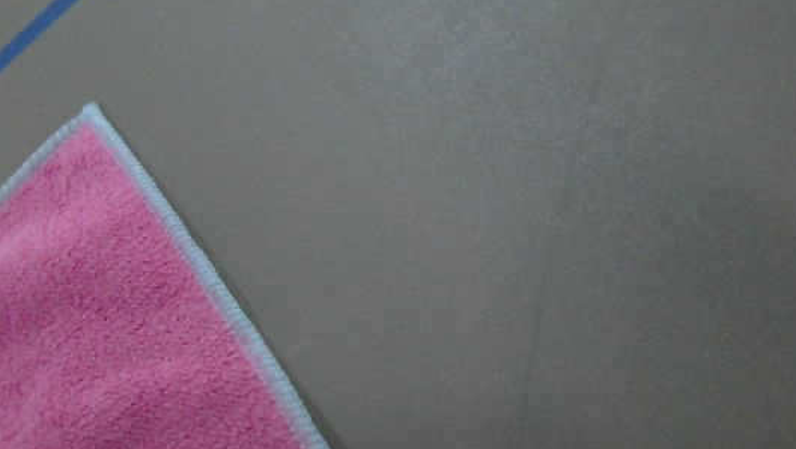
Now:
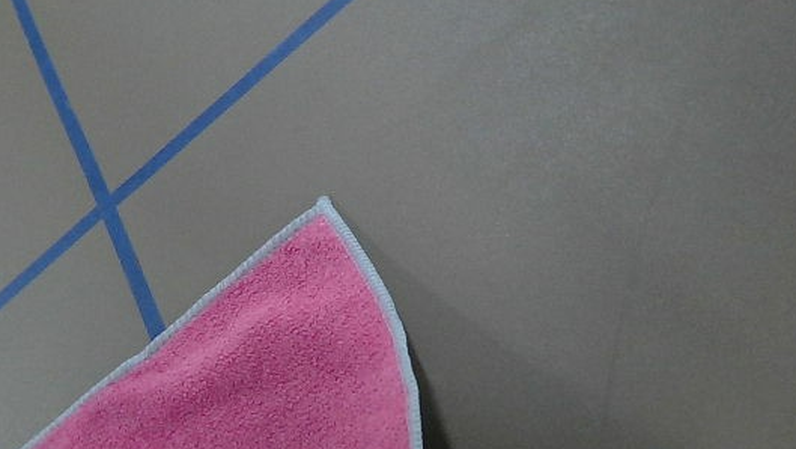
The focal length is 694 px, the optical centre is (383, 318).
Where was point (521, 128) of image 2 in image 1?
[420, 14]
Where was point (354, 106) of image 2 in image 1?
[212, 0]
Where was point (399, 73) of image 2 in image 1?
out of view
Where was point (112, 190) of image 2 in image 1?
out of view
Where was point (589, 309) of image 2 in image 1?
[506, 246]
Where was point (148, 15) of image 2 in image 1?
out of view
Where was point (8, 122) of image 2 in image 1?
out of view
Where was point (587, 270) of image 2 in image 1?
[504, 193]
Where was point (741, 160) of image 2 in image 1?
[711, 35]
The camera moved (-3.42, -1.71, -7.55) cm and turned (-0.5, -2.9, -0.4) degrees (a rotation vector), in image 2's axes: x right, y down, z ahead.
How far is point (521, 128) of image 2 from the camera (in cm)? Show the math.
In image 1: (420, 14)
Lens distortion: small
With the camera's turn undone = (420, 14) rotated by (0.5, 2.9, 0.4) degrees = (458, 6)
Disparity in y = 6 - 128 = -122 px
Pixels from centre = 6 - 318 = -312 px
Depth = (focal length * move down - pixels from centre * move ahead) / disparity = (694 * (-1.71) - (-312) * (-7.55)) / (-122) = (-1186.74 - 2355.6) / (-122) = -3542.34 / (-122) = 29.0 cm
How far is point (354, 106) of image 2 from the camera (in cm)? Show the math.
In image 1: (212, 0)
Lens distortion: small
With the camera's turn undone = (212, 0) rotated by (0.5, 2.9, 0.4) degrees = (250, -5)
Disparity in y = -5 - 106 = -111 px
Pixels from centre = -5 - 318 = -323 px
Depth = (focal length * move down - pixels from centre * move ahead) / disparity = (694 * (-1.71) - (-323) * (-7.55)) / (-111) = (-1186.74 - 2438.65) / (-111) = -3625.39 / (-111) = 32.7 cm
